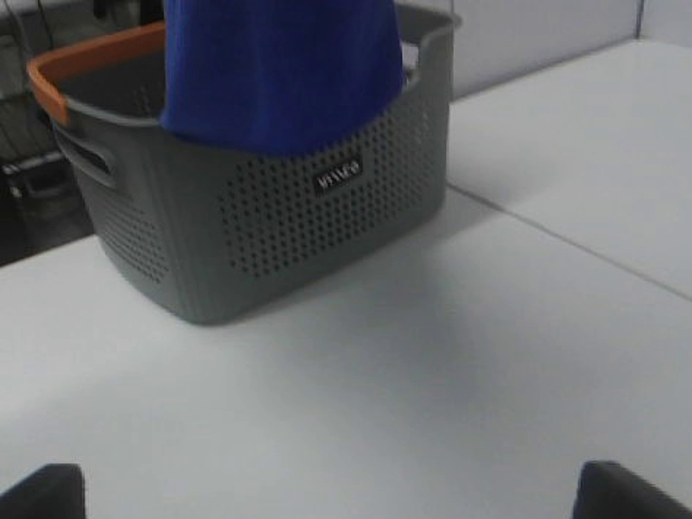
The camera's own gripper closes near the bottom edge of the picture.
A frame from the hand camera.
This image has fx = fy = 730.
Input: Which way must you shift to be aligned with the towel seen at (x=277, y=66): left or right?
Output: Hmm, left.
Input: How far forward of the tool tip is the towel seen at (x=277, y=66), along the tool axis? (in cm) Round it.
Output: Approximately 37 centimeters.
